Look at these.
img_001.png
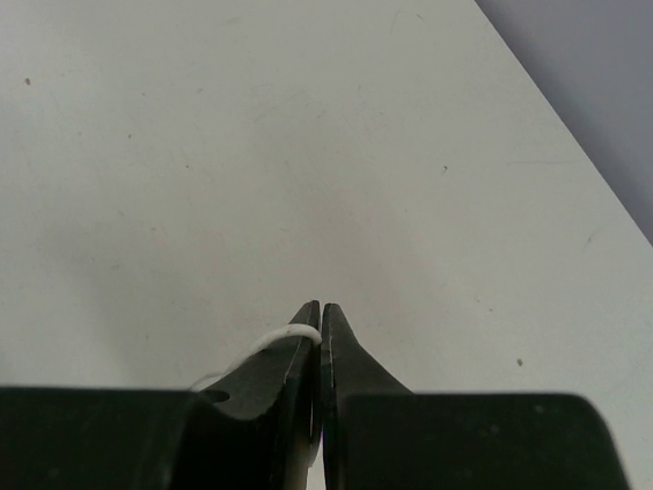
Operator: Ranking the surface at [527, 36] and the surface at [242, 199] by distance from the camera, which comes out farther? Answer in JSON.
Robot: {"value": "surface at [527, 36]"}
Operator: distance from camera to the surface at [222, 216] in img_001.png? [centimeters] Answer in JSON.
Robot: {"value_cm": 42.1}
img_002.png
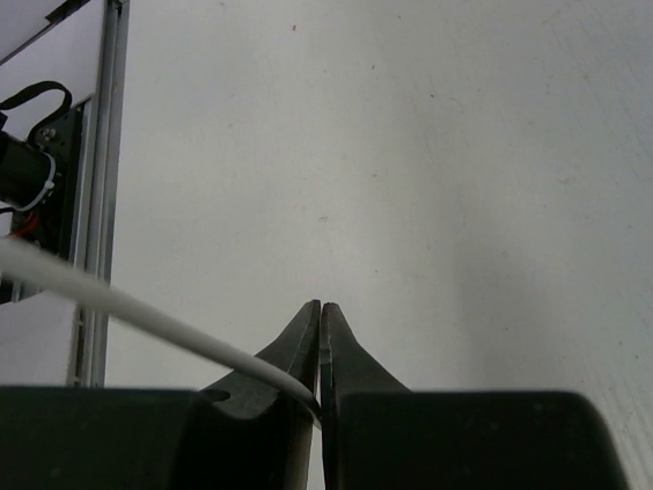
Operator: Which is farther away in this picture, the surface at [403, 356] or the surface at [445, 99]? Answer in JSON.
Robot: {"value": "surface at [445, 99]"}
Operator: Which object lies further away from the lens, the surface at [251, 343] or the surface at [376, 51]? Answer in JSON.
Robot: {"value": "surface at [376, 51]"}
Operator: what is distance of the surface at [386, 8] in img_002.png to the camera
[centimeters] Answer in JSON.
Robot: {"value_cm": 36.6}
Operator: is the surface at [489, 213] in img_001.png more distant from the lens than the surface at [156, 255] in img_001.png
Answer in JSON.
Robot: {"value": true}
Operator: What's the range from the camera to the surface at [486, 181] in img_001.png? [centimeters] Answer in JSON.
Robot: {"value_cm": 47.8}
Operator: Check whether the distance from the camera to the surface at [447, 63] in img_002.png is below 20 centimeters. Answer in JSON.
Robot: {"value": false}
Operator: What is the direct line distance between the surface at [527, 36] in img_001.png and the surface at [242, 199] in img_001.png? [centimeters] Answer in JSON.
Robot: {"value_cm": 38.8}
